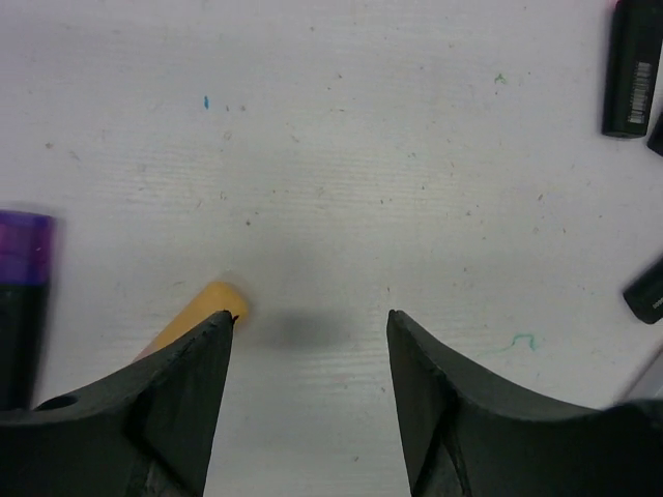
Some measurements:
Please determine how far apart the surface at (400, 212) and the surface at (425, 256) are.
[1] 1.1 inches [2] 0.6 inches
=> 1
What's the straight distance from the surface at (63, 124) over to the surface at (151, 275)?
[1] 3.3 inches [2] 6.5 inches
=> 1
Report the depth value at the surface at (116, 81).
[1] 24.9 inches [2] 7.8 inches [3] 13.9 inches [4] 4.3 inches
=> 2
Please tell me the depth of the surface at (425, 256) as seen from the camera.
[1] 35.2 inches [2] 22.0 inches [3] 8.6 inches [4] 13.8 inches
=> 3
